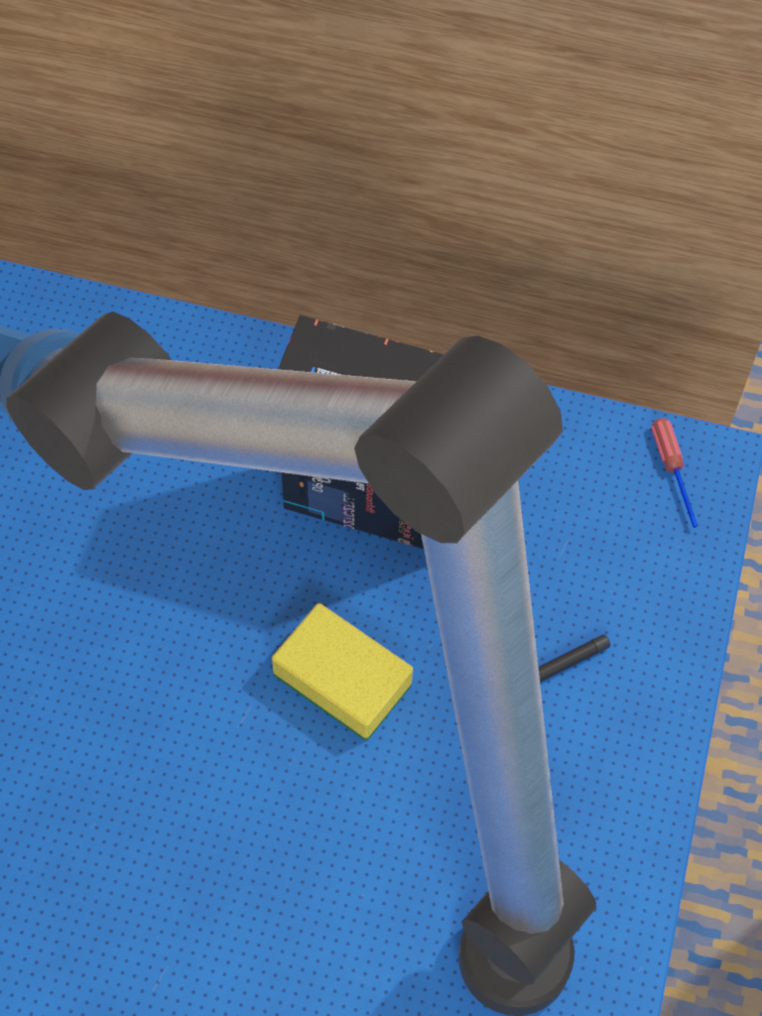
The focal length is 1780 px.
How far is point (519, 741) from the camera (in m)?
1.017
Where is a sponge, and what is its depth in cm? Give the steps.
Pixel: (342, 672)
Opposite edges: (291, 634), (393, 707)
Apparent size = sqrt((393 - 291)^2 + (707 - 634)^2) = 125 px
Physical size ≈ 10.3 cm
Distance from the camera = focal length * physical size / apparent size = 1780 * 10.3 / 125 = 146.7 cm
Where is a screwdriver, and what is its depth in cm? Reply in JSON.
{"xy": [672, 457], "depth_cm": 158.4}
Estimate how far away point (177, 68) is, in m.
1.910
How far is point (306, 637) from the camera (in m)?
1.473
